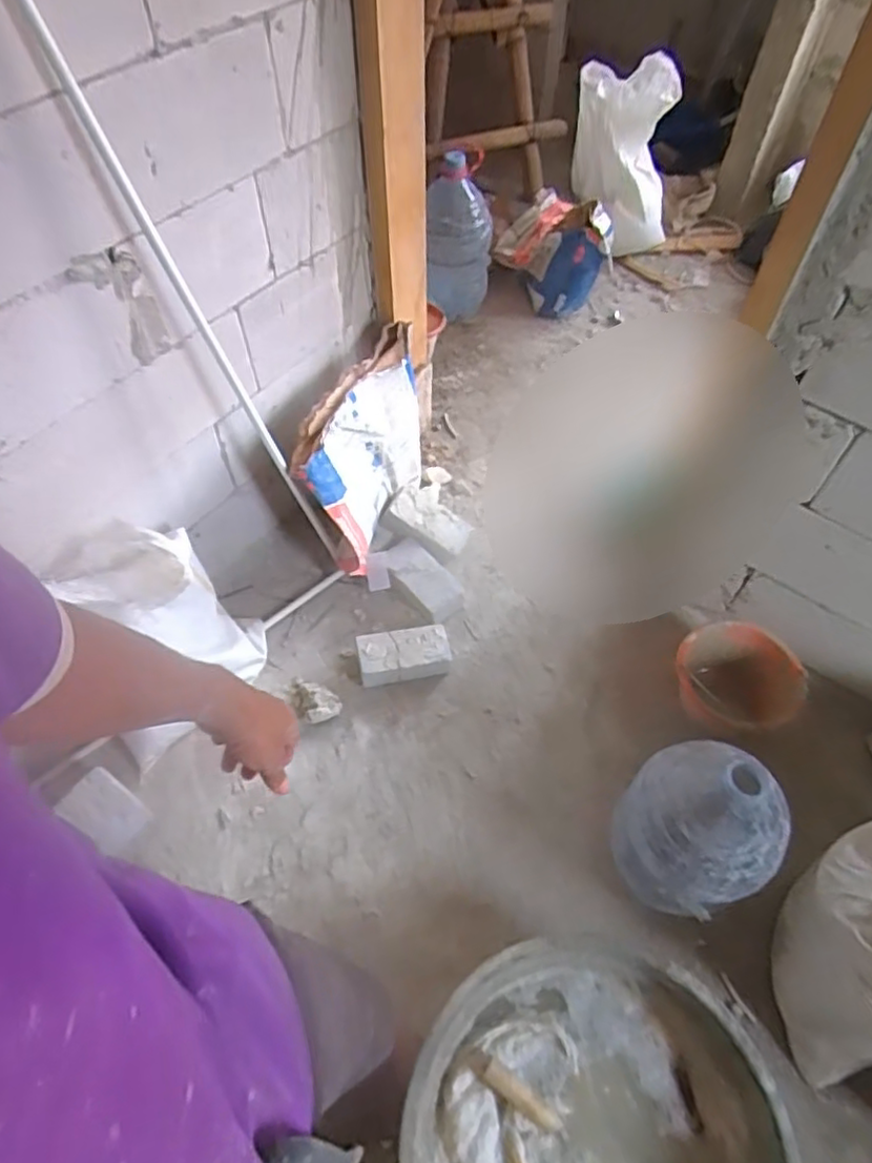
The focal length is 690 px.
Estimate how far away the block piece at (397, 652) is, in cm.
149.0
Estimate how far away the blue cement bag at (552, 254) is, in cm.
175.5
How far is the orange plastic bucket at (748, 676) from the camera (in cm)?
135.8
